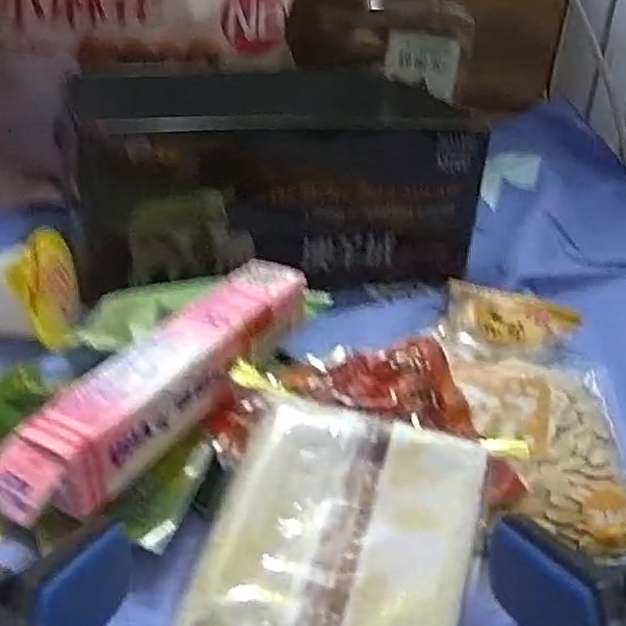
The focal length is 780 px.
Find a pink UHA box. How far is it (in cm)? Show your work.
Position in the image: (147, 411)
Edges: (114, 356), (181, 437)
Apparent span = sqrt((181 - 114)**2 + (437 - 356)**2) = 105 px
Real span ~ 3.1 cm
Depth = focal length * real span / apparent span = 780 * 3.1 / 105 = 23.0 cm
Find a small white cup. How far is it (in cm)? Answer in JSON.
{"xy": [2, 297], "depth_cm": 28.6}
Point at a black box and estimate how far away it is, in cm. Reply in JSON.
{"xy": [276, 190], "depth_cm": 34.5}
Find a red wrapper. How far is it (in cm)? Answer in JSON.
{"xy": [386, 385], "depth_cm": 25.6}
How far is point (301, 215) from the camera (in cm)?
35.7
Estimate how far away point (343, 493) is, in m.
0.193
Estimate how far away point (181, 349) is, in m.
0.231
